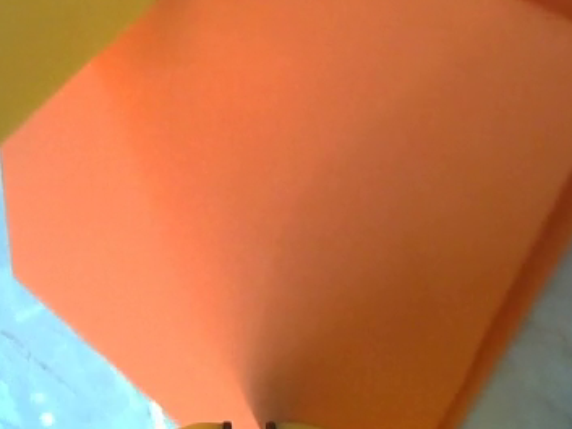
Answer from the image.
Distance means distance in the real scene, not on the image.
**Question:** Find the distance between pixel [243, 311] and pixel [17, 238].
**Answer:** approx 6.5 centimeters

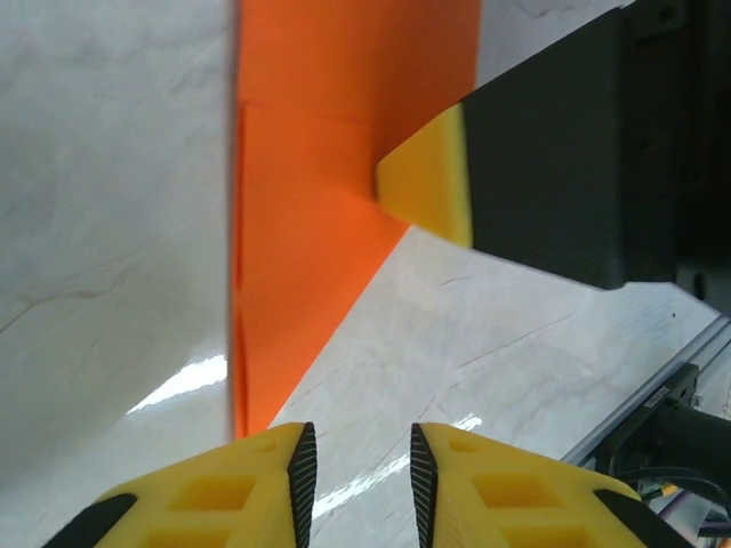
**Question:** Find the distance between pixel [408, 299] and pixel [102, 351].
**Answer:** approx 9.7 centimeters

